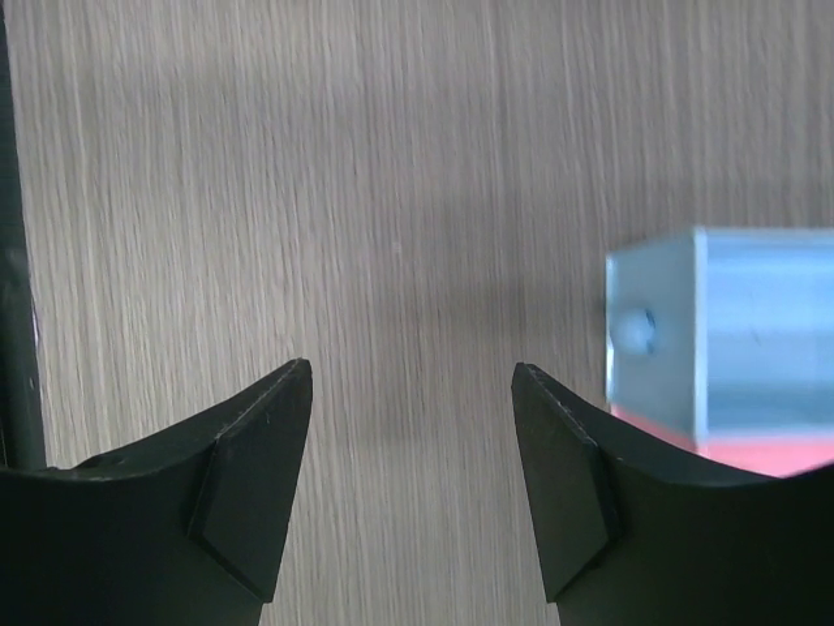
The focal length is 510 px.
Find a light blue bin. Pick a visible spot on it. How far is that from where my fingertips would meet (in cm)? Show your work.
Where the fingertips would meet: at (409, 374), depth ≈ 14.9 cm
Light blue bin: at (719, 316), depth ≈ 25.0 cm
Ahead = object depth − fingertip depth = 25.0 − 14.9 = 10.1 cm
Right of the fingertips ≈ 15.1 cm
Down from the fingertips ≈ -1.6 cm
Distance = √(ahead² + right² + down²) = √(10.1² + 15.1² + (-1.6)²) = 18.2 cm
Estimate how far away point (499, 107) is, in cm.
24.4
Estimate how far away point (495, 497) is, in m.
0.255
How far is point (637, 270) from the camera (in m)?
0.220
